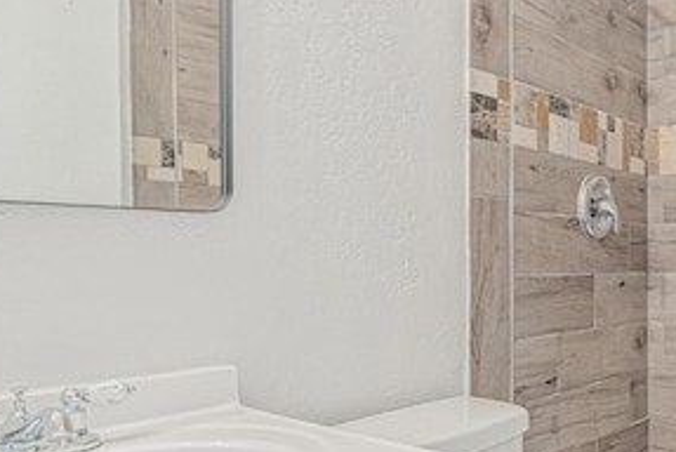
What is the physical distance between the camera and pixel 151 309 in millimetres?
1099

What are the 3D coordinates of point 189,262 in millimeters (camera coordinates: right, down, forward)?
(-204, 54, 1138)

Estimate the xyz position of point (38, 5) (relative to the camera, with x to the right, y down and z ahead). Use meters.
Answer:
(-0.36, -0.28, 1.04)

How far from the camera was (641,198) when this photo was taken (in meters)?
2.06

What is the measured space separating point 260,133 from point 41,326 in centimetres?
42

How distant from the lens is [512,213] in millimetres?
1640

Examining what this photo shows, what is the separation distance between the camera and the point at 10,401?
960 mm

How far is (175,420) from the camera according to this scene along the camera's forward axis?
107 centimetres

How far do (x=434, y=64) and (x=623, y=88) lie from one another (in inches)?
30.9

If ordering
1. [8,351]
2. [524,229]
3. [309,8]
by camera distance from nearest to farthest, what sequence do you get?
[8,351] → [309,8] → [524,229]

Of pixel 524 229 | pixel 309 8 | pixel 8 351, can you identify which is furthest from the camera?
pixel 524 229

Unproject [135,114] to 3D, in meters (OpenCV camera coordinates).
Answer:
(-0.27, -0.15, 1.12)

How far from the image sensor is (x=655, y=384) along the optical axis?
2047mm

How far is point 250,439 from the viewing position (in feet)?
3.17

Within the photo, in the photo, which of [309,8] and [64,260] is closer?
[64,260]

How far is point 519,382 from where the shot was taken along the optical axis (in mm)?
1633

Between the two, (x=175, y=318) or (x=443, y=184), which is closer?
(x=175, y=318)

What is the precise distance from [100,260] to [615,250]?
1381mm

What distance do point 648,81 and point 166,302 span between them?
1633 mm

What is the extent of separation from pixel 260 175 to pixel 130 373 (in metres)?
0.35

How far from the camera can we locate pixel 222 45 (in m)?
1.17

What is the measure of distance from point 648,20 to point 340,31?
4.07 ft

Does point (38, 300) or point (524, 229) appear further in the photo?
point (524, 229)
